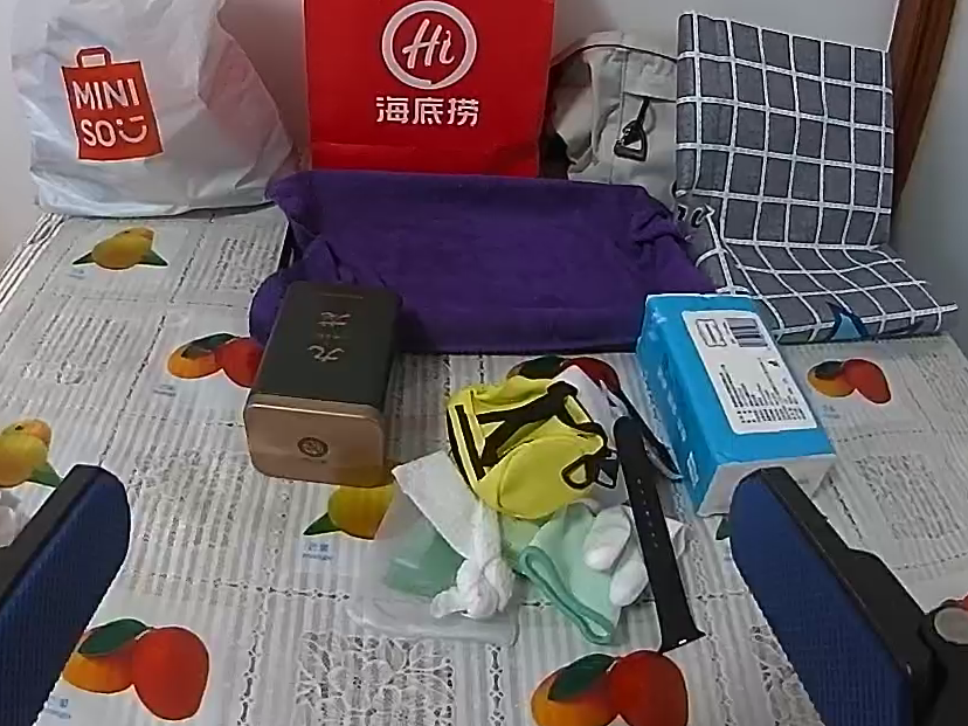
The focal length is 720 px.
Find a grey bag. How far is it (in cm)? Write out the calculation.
Location: (614, 123)
Opposite edges: (609, 182), (618, 40)
Apparent size = √((618 - 609)² + (182 - 40)²) = 142 px
Physical size ≈ 14.1 cm
Depth = focal length × physical size / apparent size = 720 × 14.1 / 142 = 71.5 cm
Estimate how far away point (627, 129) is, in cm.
68.1
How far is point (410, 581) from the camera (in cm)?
36.3
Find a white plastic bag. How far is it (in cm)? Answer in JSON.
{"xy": [129, 64], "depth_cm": 53.2}
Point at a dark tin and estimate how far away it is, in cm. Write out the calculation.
Location: (322, 392)
Opposite edges: (255, 380), (389, 387)
Apparent size = √((389 - 255)² + (387 - 380)²) = 134 px
Physical size ≈ 7.7 cm
Depth = focal length × physical size / apparent size = 720 × 7.7 / 134 = 41.4 cm
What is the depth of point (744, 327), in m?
0.470
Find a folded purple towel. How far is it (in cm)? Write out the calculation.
Location: (491, 263)
Opposite edges: (281, 259), (703, 273)
Apparent size = √((703 - 281)² + (273 - 259)²) = 422 px
Physical size ≈ 35.2 cm
Depth = focal length × physical size / apparent size = 720 × 35.2 / 422 = 60.1 cm
